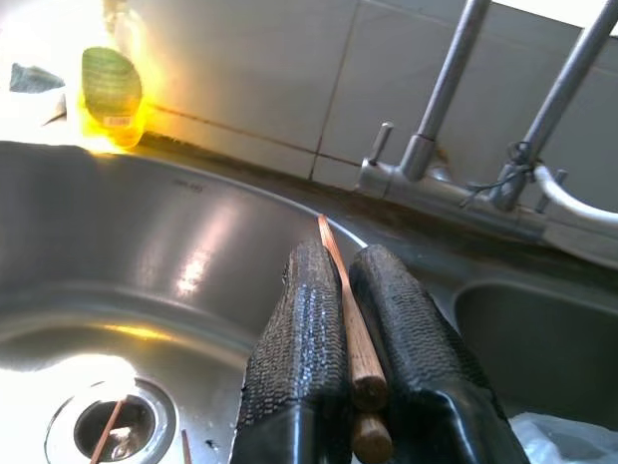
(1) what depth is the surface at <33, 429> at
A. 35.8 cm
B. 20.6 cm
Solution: A
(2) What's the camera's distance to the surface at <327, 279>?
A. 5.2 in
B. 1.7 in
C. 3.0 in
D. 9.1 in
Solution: C
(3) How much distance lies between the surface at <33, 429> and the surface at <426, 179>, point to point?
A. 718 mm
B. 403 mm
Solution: B
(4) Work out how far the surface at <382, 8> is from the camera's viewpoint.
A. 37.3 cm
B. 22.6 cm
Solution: A
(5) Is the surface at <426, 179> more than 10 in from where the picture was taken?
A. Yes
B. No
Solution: A
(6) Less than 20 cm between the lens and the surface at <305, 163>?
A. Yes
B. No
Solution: B
